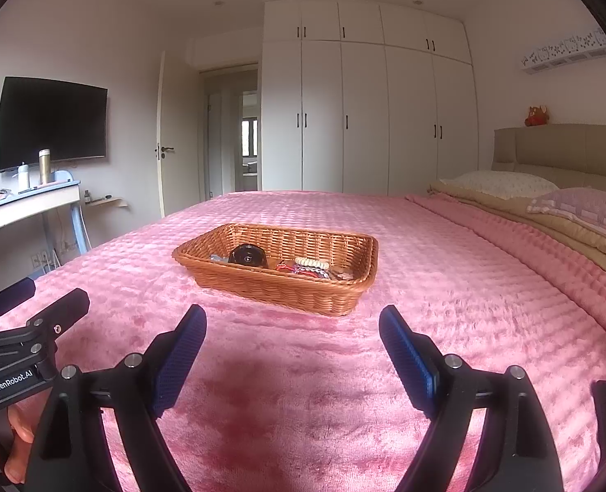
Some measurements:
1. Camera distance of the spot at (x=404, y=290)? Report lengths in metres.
0.36
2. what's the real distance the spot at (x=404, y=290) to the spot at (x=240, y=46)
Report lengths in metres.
3.07
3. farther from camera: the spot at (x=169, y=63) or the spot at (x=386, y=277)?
spot at (x=169, y=63)
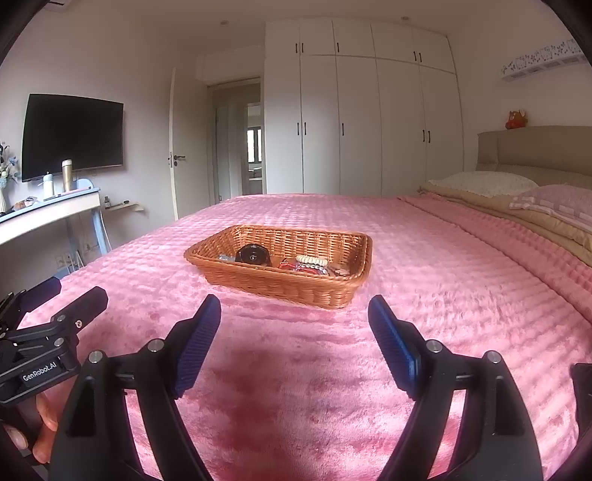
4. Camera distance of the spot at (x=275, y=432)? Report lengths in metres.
0.13
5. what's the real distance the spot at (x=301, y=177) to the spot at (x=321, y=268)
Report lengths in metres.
1.90
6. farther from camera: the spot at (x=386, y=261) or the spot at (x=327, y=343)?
spot at (x=386, y=261)
